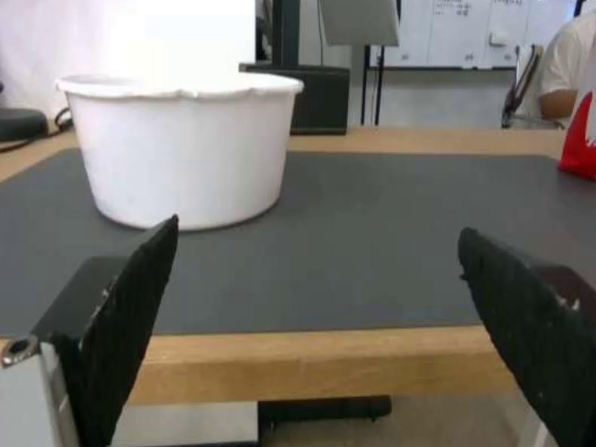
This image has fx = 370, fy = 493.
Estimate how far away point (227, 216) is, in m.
0.33
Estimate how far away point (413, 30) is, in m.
2.73
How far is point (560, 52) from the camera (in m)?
1.82
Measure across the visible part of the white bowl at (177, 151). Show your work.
True span: about 18.2 cm
Opposite edges: (82, 153), (285, 149)
Span in the image = sqrt((285 - 82)^2 + (153 - 149)^2) = 203 px
